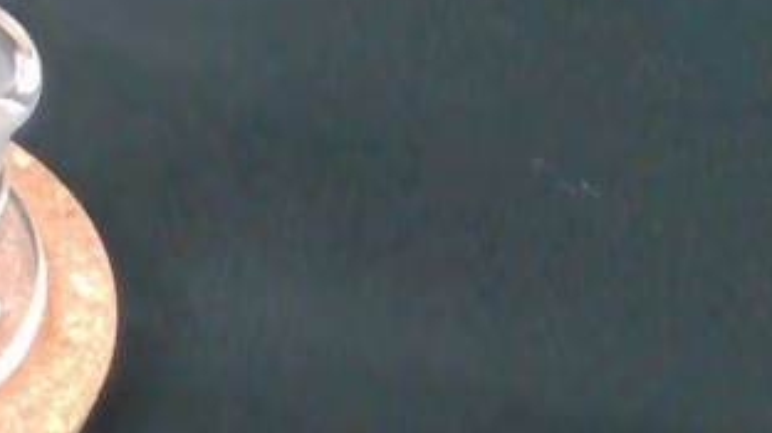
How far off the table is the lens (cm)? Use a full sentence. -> The camera is 26.1 centimetres above the table.
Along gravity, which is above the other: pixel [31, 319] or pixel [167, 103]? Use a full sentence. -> The one that's higher is pixel [31, 319].
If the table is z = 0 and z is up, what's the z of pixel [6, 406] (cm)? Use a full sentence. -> Pixel [6, 406] is 3.1 centimetres above the table.
